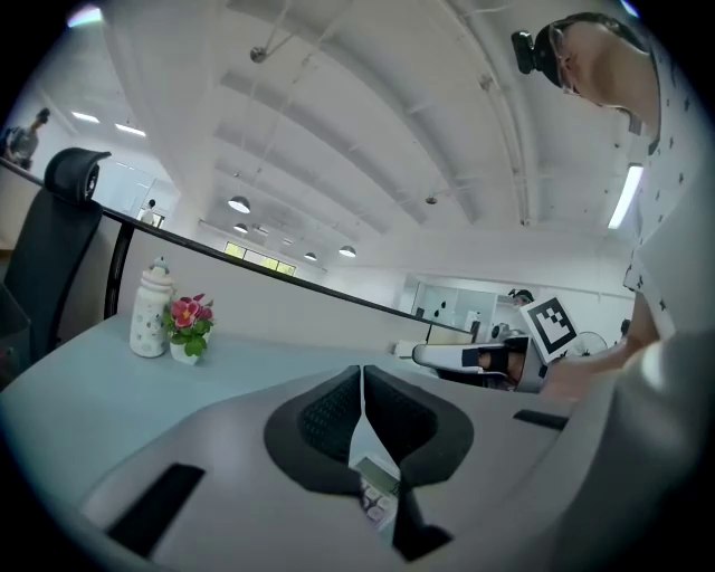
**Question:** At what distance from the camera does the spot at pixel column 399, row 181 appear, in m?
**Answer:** approximately 3.152 meters

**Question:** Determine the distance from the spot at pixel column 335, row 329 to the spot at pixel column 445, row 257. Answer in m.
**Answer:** approximately 3.764 meters

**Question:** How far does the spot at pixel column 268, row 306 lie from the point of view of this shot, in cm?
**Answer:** approximately 56.6 centimeters

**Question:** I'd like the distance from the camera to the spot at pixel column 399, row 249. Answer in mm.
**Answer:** approximately 4756 millimeters

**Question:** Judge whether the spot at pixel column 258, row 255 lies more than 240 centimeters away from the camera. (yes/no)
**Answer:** yes

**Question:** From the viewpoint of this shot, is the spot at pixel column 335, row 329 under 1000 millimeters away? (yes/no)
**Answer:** yes

